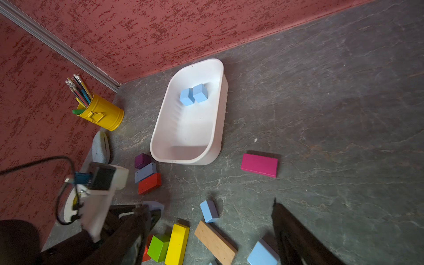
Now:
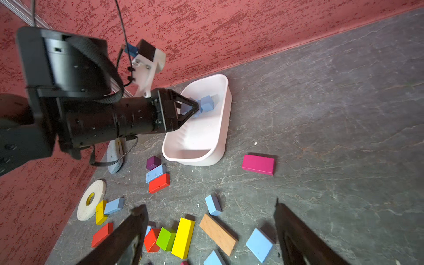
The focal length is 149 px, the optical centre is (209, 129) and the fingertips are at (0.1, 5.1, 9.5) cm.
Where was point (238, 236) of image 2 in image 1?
[237, 246]
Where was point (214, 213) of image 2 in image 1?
[210, 221]
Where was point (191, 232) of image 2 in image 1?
[185, 240]
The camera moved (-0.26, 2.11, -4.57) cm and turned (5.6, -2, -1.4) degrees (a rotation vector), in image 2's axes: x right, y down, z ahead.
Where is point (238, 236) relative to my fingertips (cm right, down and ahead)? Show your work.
Same point in image 1: (237, 246)
Lens distortion: small
Without the rotation = (237, 246) rotated by (-5.6, 2, 1.4) degrees = (242, 273)
Shift in y = 273 - 236 = 37 px
Pixels from centre = 273 - 129 = 144 px
Depth = (focal length · move down - pixels from centre · move ahead) / shift = (149 · 2.11 - 144 · (-4.57)) / 37 = (314.39 - (-658.08)) / 37 = 972.47 / 37 = 26.3 cm
Right of the camera ≈ 5.2 cm
Down from the camera ≈ 17.7 cm
From the fingertips = (right, down, depth) - fingertips = (5.2, 17.7, 26.3) - (0.1, 5.1, 9.5) = (5.1, 12.6, 16.8) cm
Between the fingers? no
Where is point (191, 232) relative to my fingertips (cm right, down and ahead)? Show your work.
Same point in image 1: (185, 240)
Lens distortion: small
Without the rotation = (185, 240) rotated by (-5.6, 2, 1.4) degrees = (185, 263)
Shift in y = 263 - 232 = 31 px
Pixels from centre = 263 - 129 = 134 px
Depth = (focal length · move down - pixels from centre · move ahead) / shift = (149 · 2.11 - 134 · (-4.57)) / 31 = (314.39 - (-612.38)) / 31 = 926.77 / 31 = 29.9 cm
Right of the camera ≈ -3.6 cm
Down from the camera ≈ 19.3 cm
From the fingertips = (right, down, depth) - fingertips = (-3.6, 19.3, 29.9) - (0.1, 5.1, 9.5) = (-3.7, 14.2, 20.4) cm
Between the fingers? no
